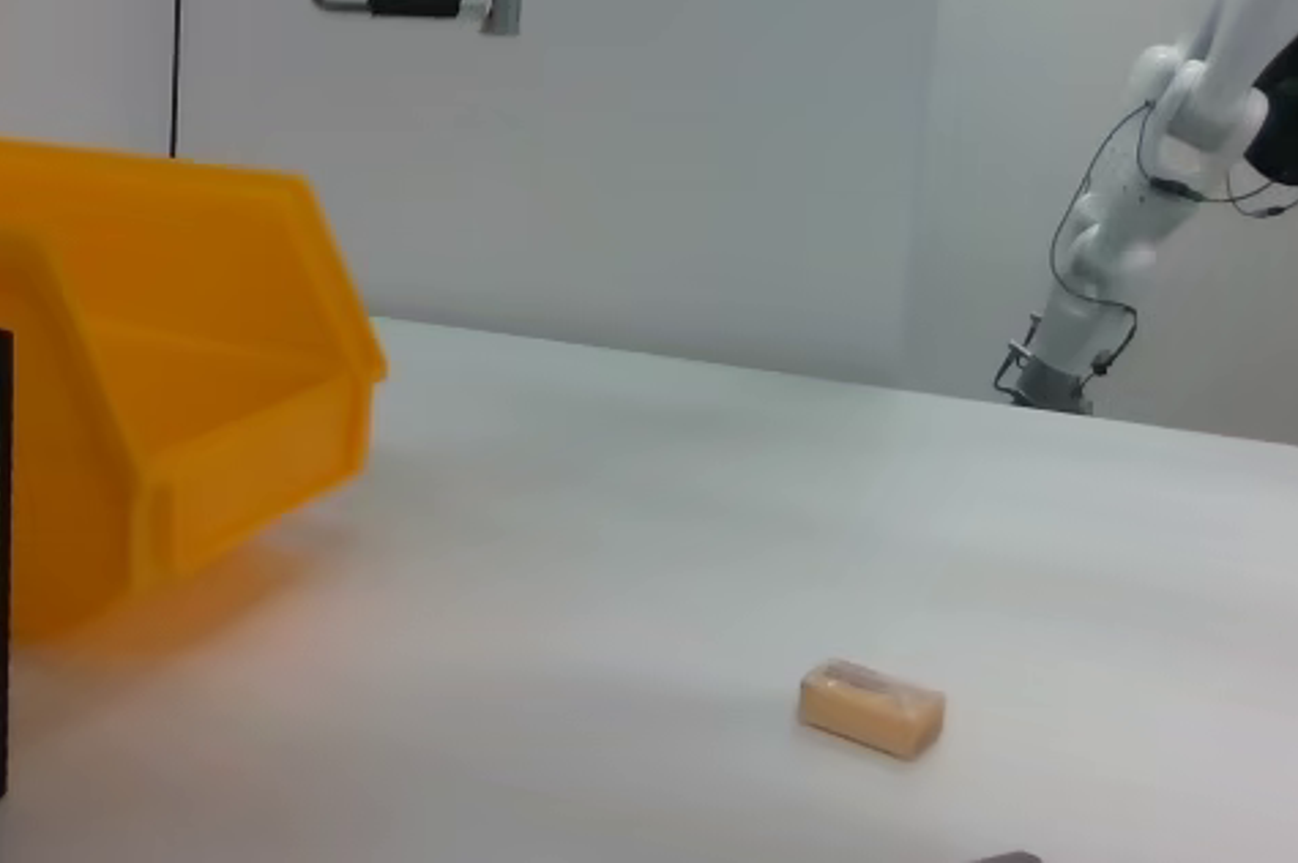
The width across the small tan eraser works out to 0.018 m.
By my estimate, the small tan eraser is 0.432 m from the camera.
The direct distance between the small tan eraser at (859, 705) and the yellow bin at (198, 370) works out to 0.239 m.
